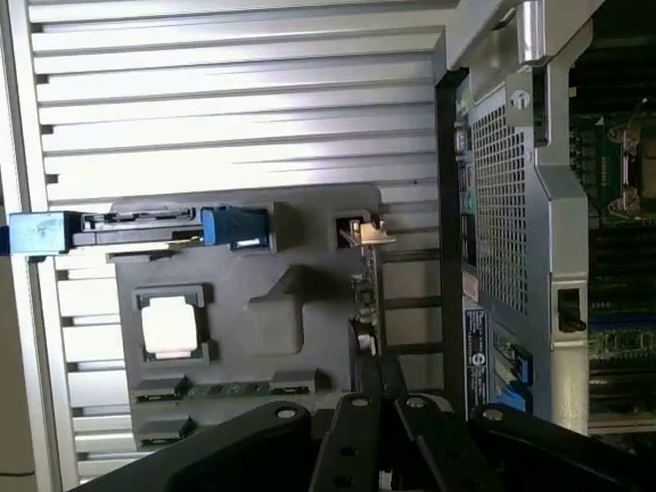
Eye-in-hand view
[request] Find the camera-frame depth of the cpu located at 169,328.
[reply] 0.349 m
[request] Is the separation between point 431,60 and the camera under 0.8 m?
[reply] yes
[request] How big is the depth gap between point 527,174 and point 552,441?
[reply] 0.116 m
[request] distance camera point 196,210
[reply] 0.210 m
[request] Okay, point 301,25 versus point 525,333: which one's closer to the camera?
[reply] point 525,333
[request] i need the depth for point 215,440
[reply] 0.092 m
